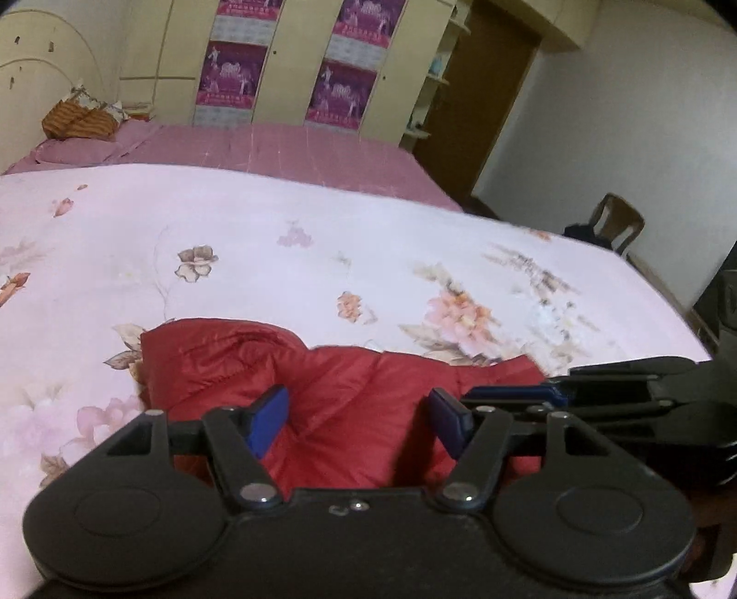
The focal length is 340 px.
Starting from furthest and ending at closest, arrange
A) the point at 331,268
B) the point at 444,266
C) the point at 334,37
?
1. the point at 334,37
2. the point at 444,266
3. the point at 331,268

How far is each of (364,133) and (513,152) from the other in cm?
154.6

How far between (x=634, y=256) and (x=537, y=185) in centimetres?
116.8

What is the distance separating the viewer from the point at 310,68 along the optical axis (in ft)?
5.719

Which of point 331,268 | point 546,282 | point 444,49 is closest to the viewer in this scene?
point 331,268

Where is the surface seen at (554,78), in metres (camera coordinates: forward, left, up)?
(2.125, -1.697, 2.064)

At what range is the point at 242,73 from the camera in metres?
1.649

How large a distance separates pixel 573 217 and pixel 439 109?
1.427 m

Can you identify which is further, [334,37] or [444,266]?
[334,37]

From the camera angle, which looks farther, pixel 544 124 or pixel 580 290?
pixel 544 124

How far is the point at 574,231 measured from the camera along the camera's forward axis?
1.913 metres

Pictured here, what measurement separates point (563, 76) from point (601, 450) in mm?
3299

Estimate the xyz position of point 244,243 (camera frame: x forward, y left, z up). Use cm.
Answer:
(31.1, 11.2, 6.6)

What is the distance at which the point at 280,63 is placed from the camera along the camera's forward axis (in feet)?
5.480

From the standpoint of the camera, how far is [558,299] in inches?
17.73

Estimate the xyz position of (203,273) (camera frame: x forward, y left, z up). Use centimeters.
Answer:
(26.3, 13.2, 3.2)

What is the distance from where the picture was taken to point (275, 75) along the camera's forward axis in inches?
67.64

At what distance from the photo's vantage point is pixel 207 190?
1.190 ft

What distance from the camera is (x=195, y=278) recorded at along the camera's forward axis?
256mm

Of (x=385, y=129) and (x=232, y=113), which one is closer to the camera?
(x=232, y=113)

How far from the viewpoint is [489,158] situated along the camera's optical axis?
301.6 cm

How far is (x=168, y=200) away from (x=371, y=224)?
9.76 inches

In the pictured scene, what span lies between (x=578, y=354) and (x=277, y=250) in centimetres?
36.9
